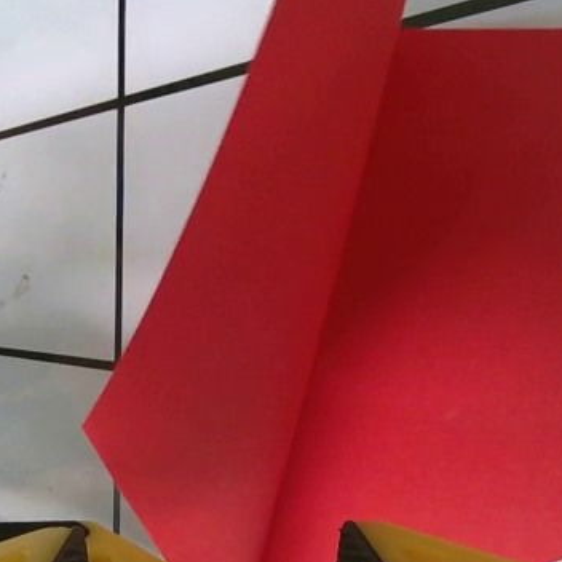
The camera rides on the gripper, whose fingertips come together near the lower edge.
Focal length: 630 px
> What distance lies between the red paper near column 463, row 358 and the tips of the gripper? No need to be exact.
4 inches
